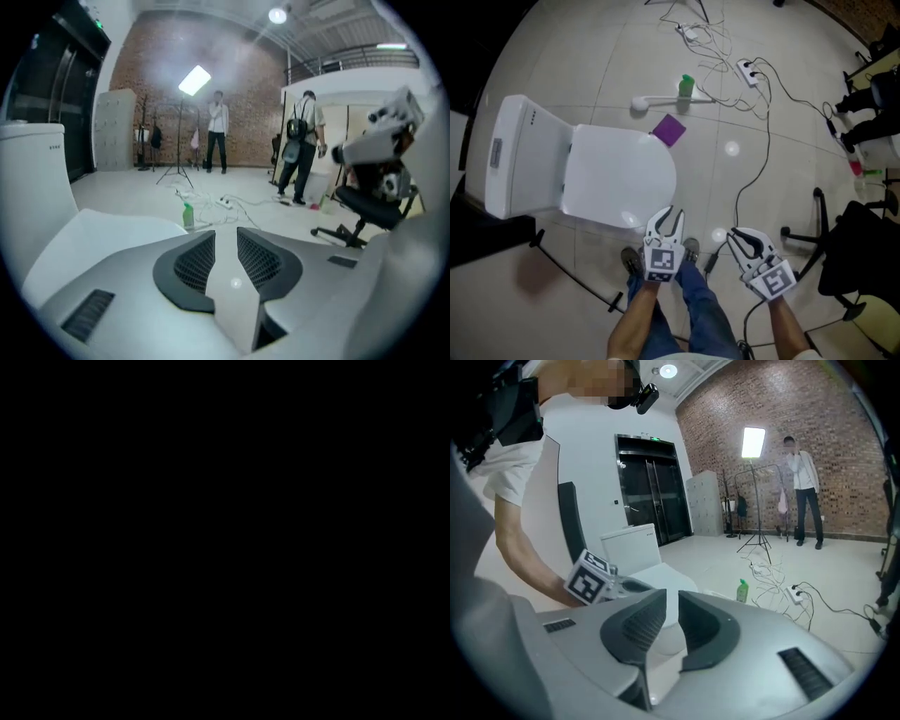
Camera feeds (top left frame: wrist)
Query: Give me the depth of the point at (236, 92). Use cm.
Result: 261.3 cm
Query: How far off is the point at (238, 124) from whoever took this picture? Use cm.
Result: 297.8 cm
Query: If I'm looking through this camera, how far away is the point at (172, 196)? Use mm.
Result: 1260 mm
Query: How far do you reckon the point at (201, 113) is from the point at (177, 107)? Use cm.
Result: 63.1 cm
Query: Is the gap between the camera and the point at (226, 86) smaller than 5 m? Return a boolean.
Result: true
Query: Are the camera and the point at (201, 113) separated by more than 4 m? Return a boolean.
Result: false
